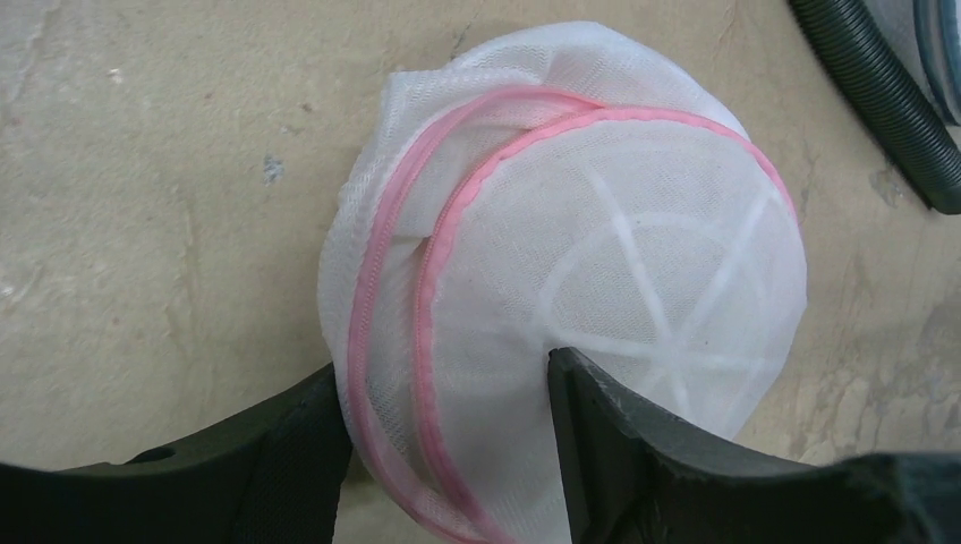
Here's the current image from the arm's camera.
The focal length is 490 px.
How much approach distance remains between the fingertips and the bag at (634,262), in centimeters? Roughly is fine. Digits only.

2

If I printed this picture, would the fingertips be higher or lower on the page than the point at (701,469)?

higher

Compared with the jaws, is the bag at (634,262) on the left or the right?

right

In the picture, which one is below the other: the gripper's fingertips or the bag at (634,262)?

the gripper's fingertips

